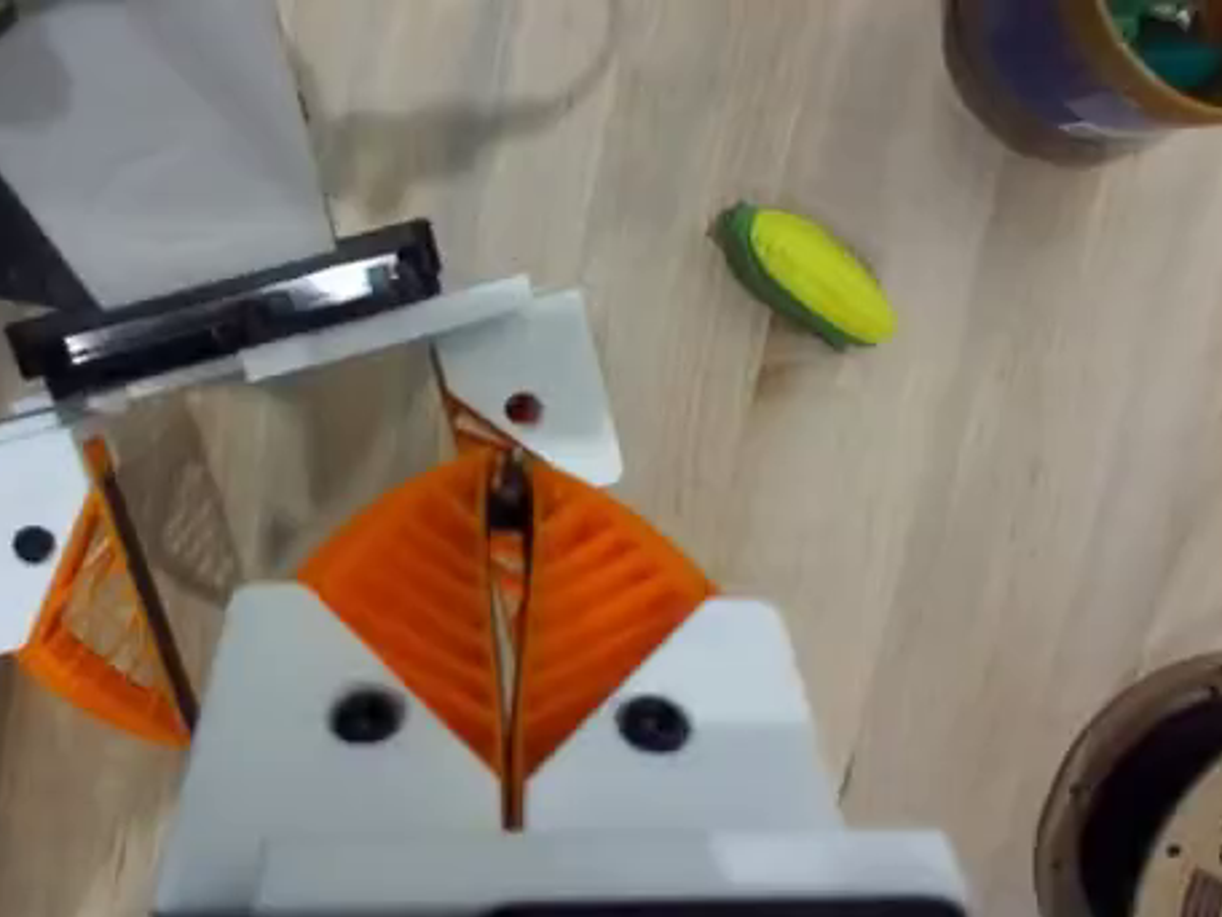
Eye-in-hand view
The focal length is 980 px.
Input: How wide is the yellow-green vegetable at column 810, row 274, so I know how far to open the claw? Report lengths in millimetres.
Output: Roughly 40 millimetres.
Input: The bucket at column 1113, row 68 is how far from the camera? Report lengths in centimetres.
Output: Roughly 36.1 centimetres.
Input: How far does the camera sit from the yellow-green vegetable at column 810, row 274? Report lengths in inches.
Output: Roughly 16.2 inches.
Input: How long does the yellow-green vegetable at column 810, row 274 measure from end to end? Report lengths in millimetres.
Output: Roughly 93 millimetres.
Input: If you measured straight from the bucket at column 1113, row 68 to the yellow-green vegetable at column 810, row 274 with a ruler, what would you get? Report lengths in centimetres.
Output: Roughly 12.6 centimetres.
